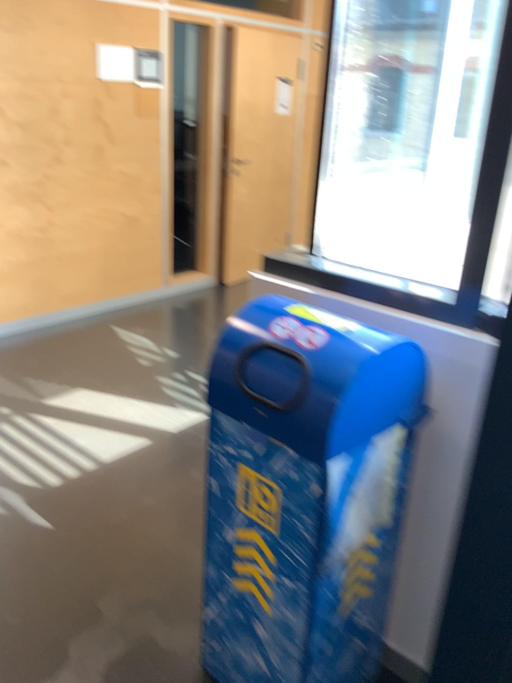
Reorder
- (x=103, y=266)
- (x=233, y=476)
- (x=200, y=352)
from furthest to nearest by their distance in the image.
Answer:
1. (x=103, y=266)
2. (x=200, y=352)
3. (x=233, y=476)

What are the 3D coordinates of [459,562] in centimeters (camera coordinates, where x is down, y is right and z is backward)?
(45, 41, -128)

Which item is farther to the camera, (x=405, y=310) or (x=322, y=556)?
(x=405, y=310)

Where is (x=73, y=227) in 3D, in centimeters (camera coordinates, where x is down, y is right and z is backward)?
(-78, -125, -430)

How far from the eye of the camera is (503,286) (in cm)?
135

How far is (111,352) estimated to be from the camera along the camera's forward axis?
394 cm

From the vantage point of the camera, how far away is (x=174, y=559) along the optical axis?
7.37 feet

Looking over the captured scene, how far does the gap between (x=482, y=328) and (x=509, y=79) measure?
0.52m

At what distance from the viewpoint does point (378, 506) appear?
1.44 meters

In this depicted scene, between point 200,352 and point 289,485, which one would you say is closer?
point 289,485

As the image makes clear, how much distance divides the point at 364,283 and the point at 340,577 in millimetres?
726

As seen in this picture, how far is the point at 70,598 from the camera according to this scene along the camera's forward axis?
2.04 meters

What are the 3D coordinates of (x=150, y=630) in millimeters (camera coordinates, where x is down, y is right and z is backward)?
(889, -324, -1934)

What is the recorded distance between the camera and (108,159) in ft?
14.3

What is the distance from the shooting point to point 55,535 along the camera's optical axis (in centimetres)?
232

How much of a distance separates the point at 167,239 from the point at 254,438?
3730 mm

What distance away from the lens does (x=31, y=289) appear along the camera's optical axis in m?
4.18

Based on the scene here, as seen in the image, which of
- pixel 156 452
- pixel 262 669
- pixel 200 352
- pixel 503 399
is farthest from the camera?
pixel 200 352

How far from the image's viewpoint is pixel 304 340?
137 cm

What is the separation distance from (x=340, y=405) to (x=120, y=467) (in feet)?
5.66

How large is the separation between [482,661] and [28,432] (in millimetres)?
2330

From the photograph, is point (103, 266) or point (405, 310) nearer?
point (405, 310)

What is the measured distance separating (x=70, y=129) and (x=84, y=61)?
0.44 meters
